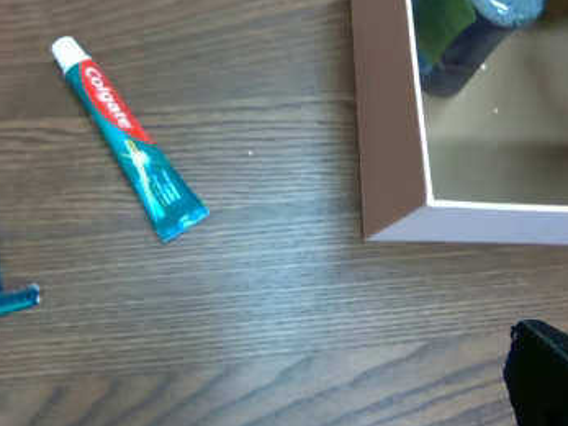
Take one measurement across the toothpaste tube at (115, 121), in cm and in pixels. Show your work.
Real size ~ 14.6 cm
Edges: (61, 39), (187, 229)
Size in the image = sqrt((187 - 61)**2 + (229 - 39)**2) = 228 px
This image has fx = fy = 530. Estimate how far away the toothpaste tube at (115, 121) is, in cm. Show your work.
Depth = focal length * real size / size in the image = 530 * 14.6 / 228 = 33.9 cm
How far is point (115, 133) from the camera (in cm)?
32.4
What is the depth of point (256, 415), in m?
0.293
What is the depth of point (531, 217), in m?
0.249
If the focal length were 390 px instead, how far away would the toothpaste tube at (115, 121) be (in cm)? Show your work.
Depth = focal length * real size / size in the image = 390 * 14.6 / 228 = 25.0 cm
